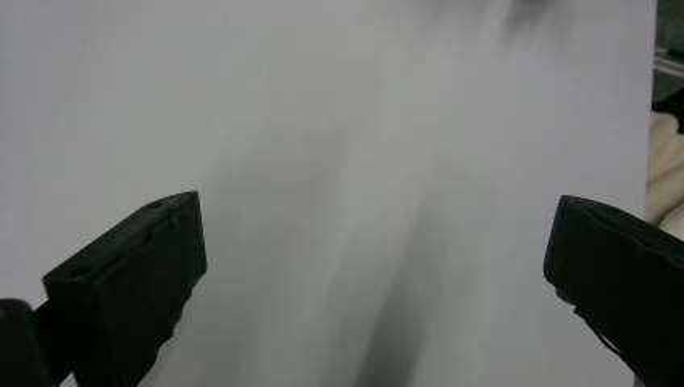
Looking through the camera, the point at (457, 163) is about 18.6 centimeters away.
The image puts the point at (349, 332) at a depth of 15.0 centimeters.
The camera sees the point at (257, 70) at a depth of 20.9 centimeters.
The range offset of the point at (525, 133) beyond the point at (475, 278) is 3.4 centimeters.
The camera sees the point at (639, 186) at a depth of 18.4 centimeters.
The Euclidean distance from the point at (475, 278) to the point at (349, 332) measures 6.3 centimeters.
